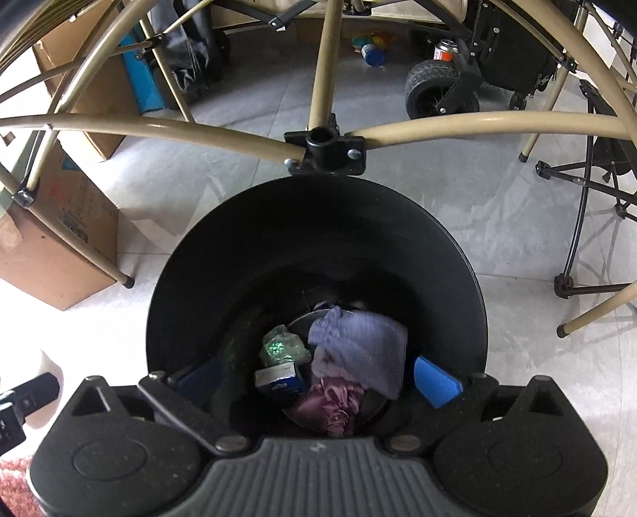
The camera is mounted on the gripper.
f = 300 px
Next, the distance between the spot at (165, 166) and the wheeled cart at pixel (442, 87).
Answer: About 0.667 m.
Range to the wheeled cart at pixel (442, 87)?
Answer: Estimated at 0.471 m.
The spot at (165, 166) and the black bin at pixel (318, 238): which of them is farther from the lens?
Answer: That's the spot at (165, 166).
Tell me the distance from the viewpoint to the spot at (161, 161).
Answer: 0.638 m.
